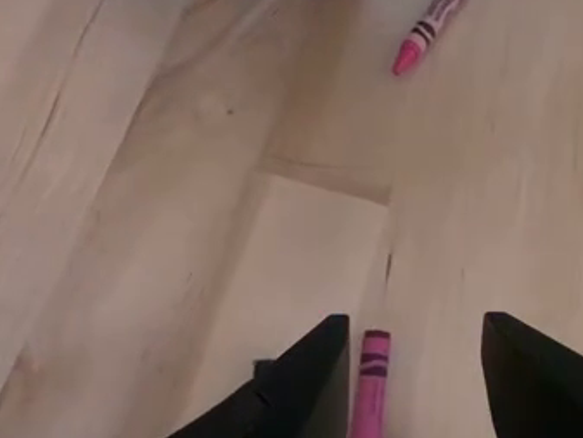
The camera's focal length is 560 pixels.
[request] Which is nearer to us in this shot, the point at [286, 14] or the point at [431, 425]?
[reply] It's the point at [431, 425].
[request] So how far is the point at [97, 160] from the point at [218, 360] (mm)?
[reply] About 78 millimeters.
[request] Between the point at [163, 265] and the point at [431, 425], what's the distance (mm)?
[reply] The distance is about 95 millimeters.
